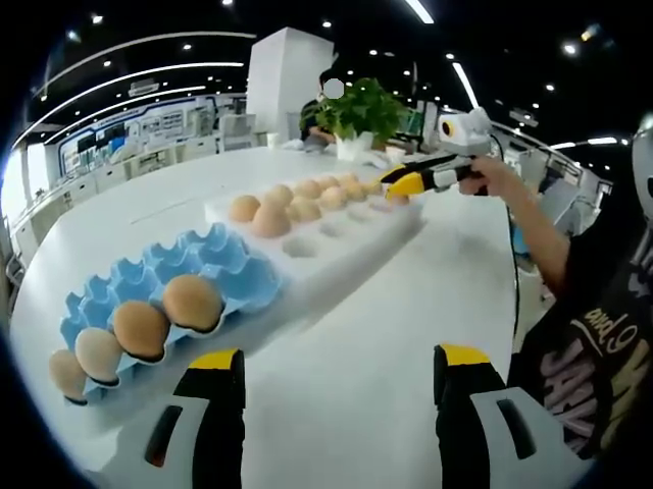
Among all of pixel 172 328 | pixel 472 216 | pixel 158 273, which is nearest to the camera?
pixel 172 328

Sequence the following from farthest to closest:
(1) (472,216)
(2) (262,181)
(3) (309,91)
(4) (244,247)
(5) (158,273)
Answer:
(3) (309,91) > (2) (262,181) > (1) (472,216) > (4) (244,247) > (5) (158,273)

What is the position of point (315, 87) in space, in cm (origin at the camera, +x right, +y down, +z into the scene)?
(-28.3, -256.9, 272.5)

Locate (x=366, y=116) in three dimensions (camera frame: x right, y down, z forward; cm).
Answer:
(10.8, -43.0, 60.4)

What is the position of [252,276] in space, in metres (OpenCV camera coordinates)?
(-0.070, 0.024, 0.175)

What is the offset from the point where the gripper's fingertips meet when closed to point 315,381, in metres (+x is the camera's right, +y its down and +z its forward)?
(-0.009, 0.039, 0.002)

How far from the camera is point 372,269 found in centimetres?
23.4

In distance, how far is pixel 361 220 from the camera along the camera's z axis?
0.269 m

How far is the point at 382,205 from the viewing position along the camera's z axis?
320 mm

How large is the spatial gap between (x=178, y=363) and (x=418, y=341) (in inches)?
7.61

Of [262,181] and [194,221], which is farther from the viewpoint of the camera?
[262,181]

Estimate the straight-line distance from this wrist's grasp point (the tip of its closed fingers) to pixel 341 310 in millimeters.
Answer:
60

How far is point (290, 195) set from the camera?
0.268 m

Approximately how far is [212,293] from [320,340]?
0.285 feet

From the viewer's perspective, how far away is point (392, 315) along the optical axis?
0.181 meters

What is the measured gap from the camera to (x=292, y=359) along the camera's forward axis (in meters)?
0.139

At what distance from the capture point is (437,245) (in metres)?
0.291

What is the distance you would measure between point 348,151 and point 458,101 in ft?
15.995

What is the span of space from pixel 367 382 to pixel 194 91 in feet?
19.620

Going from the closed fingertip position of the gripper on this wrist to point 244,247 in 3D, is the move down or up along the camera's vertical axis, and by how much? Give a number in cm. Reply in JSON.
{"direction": "up", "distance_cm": 5.2}

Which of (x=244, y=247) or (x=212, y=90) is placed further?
(x=212, y=90)

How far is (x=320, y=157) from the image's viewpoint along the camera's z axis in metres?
0.777

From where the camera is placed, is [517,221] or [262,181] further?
[262,181]

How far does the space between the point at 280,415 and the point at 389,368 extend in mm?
83

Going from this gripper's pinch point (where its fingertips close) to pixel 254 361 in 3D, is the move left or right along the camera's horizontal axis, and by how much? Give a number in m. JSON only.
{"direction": "left", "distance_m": 0.054}

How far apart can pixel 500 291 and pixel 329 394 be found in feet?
0.771

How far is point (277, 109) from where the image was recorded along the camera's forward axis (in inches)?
99.48
